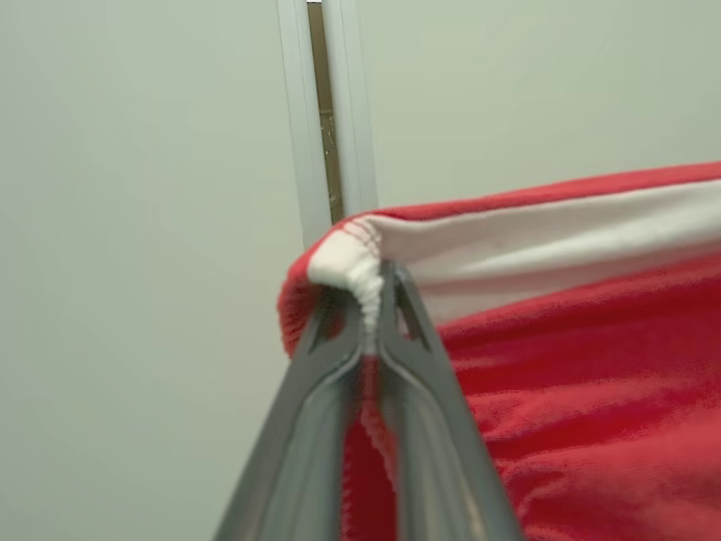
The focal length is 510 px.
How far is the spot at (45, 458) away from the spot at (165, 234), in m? around 0.226 m
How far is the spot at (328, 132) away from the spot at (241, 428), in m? around 0.316 m
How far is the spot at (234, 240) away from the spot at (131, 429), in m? around 0.199 m
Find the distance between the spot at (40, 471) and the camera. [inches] around 17.5 in
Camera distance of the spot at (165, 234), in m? around 0.477 m
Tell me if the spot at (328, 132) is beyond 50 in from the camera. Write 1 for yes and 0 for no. 0
